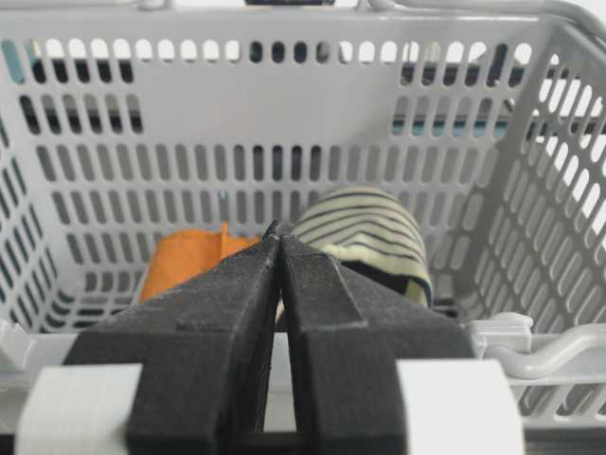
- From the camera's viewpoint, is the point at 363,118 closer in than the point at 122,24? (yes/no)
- no
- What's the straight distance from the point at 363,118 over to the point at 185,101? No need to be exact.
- 121 millimeters
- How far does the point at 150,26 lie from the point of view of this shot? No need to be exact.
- 360 millimeters
